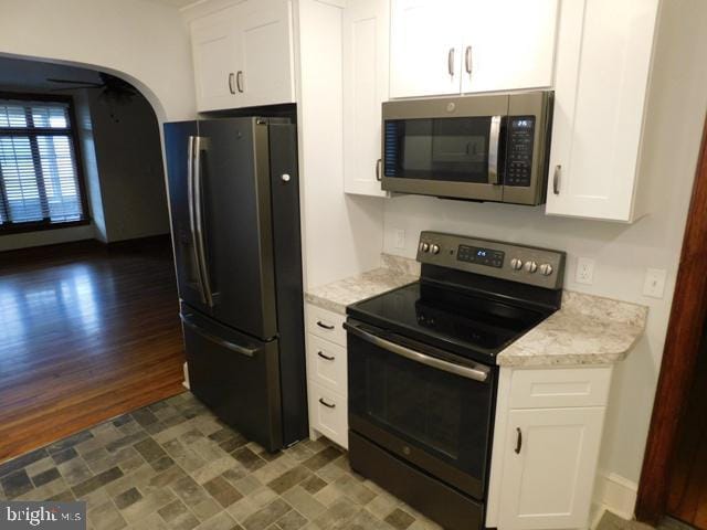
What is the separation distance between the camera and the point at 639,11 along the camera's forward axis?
4.69 ft

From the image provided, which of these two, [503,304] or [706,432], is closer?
[503,304]

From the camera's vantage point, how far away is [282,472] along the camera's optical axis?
2348 millimetres

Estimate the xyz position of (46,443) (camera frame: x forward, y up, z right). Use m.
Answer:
(2.62, -1.01, -1.73)

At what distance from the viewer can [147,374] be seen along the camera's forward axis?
11.1 ft

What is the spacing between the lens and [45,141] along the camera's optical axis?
697 centimetres

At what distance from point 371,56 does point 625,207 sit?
124cm

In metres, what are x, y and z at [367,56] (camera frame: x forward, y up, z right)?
(2.12, 0.95, 0.06)

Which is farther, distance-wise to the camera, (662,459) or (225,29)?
(225,29)

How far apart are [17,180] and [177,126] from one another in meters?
6.00

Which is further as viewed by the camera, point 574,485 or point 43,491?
point 43,491

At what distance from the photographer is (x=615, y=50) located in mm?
1495

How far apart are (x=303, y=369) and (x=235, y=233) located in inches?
32.1

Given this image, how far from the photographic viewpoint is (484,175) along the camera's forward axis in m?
1.78

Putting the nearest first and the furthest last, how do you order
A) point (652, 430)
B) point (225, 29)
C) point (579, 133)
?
point (579, 133)
point (652, 430)
point (225, 29)

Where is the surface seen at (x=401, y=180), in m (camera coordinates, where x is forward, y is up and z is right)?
(2.04, 0.37, 0.21)

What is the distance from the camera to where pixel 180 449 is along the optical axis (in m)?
2.53

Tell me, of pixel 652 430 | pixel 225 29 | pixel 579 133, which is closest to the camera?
pixel 579 133

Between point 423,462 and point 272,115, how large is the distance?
1.89 meters

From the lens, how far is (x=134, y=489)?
2.24 meters

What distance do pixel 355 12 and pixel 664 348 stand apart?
1953mm

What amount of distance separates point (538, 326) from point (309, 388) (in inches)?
49.0

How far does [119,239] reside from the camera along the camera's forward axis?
7355 mm
